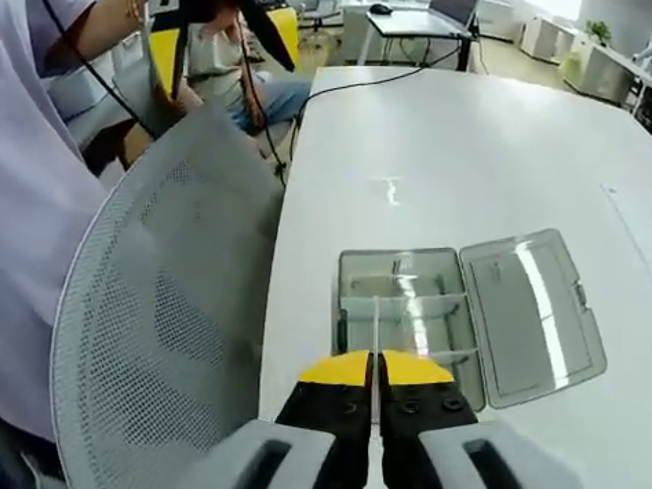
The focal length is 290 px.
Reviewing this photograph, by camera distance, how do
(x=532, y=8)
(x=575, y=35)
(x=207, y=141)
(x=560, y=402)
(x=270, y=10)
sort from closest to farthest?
(x=270, y=10) → (x=560, y=402) → (x=207, y=141) → (x=575, y=35) → (x=532, y=8)

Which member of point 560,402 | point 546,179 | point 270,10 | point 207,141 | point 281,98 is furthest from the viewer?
point 281,98

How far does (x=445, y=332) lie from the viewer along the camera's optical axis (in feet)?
0.87

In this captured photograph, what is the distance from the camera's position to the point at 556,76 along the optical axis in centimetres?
253.9

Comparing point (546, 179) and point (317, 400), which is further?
point (546, 179)

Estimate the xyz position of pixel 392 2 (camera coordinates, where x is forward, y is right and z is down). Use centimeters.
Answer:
(171.6, 46.8, -197.5)

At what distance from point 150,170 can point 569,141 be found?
0.76 metres

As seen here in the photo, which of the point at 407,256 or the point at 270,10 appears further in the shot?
the point at 407,256

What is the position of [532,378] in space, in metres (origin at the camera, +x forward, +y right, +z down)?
(0.179, 0.166, 0.117)

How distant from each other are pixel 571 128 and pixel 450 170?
17.42 inches

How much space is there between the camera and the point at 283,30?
0.15 meters

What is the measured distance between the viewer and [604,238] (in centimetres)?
29.8

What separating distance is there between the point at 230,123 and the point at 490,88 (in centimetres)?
65.2

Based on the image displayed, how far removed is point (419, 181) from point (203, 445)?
1.377ft

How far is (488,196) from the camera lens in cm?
36.9

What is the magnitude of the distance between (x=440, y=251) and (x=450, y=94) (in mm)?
491

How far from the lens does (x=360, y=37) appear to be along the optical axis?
2444mm

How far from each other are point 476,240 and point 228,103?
0.99 m

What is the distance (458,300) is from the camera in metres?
0.24

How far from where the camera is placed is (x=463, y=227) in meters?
0.34

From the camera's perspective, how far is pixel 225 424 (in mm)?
236

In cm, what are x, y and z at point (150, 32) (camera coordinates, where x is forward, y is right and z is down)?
(12.0, -11.6, -12.6)

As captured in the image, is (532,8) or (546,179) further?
(532,8)
